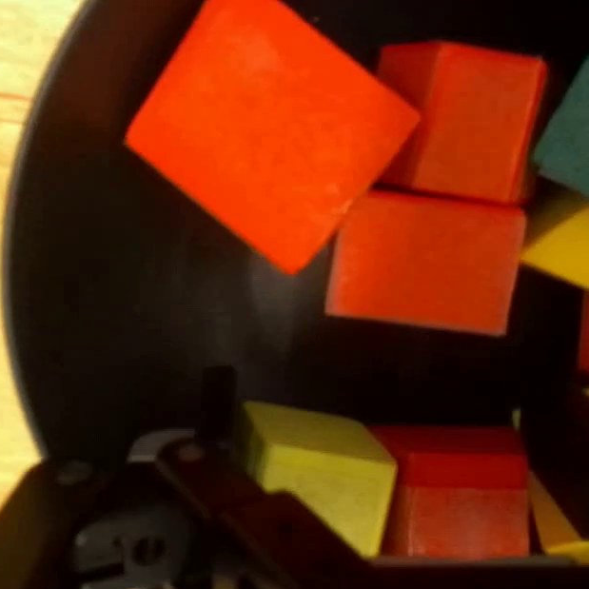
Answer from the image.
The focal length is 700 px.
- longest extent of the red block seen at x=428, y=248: 3.5 cm
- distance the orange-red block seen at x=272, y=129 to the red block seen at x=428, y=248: 3.7 cm
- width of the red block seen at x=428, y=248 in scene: 2.5 cm
